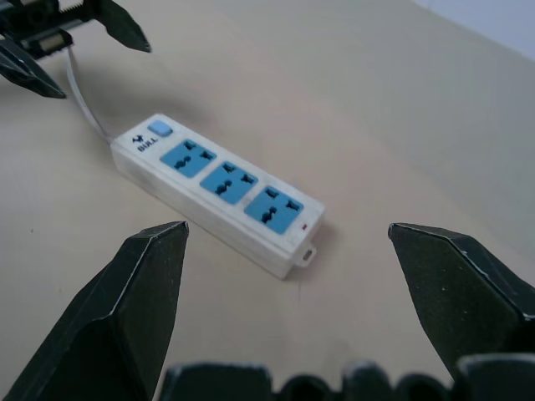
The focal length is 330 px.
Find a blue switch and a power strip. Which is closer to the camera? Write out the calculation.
Blue switch: at (159, 127), depth ≈ 27.4 cm
Power strip: at (257, 213), depth ≈ 23.4 cm
Compare the depths: 23.4 < 27.4
Closer: power strip
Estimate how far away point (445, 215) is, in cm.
29.2
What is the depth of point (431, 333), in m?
0.08
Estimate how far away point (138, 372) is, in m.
0.06
